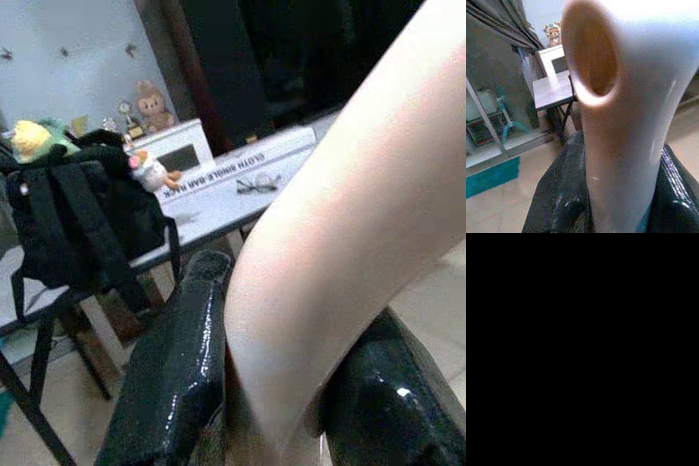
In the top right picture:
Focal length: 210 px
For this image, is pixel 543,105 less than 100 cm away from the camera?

Yep

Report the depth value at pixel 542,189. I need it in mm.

64

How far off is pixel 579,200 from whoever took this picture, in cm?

5.7

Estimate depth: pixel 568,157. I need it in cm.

6.7

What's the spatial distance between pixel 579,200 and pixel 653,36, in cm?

4.5

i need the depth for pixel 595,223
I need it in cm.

6.4

